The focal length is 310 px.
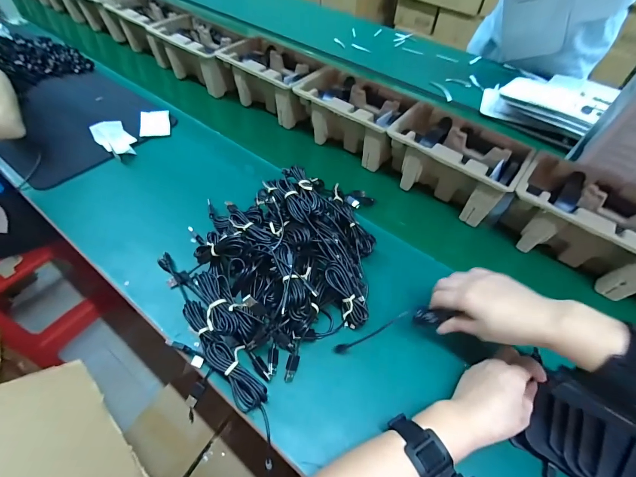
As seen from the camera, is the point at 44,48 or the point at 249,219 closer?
the point at 249,219

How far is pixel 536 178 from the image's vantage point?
0.553 m

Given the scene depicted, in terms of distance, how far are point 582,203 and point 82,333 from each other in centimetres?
136.8

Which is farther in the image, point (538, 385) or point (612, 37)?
point (612, 37)

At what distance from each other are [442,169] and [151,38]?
0.821 meters

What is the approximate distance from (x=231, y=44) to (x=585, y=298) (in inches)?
34.03

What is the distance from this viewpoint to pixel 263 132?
794 millimetres

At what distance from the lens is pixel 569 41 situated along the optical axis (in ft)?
2.762

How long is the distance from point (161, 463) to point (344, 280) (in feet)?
2.292

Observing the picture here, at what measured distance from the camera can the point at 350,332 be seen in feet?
1.431

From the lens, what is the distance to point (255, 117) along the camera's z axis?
787 millimetres

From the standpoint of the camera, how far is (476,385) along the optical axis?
0.343 meters

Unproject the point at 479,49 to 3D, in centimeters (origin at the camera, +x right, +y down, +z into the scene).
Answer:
(54.0, -63.2, 104.5)

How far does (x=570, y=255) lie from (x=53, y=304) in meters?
1.646

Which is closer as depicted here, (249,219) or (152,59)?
(249,219)

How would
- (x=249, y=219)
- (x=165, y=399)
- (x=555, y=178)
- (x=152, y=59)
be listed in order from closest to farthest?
(x=249, y=219) → (x=555, y=178) → (x=165, y=399) → (x=152, y=59)

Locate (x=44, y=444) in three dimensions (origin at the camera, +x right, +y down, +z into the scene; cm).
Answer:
(-31.8, 24.0, 36.5)

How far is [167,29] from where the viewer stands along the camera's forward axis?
2.553 ft

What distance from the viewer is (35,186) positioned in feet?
1.868

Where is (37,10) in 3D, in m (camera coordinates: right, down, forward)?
(-1.046, -0.851, 1.166)

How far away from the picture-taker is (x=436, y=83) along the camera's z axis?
2.876ft

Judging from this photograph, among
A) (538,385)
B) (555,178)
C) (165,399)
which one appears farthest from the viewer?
(165,399)

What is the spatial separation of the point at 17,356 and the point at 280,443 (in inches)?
31.81
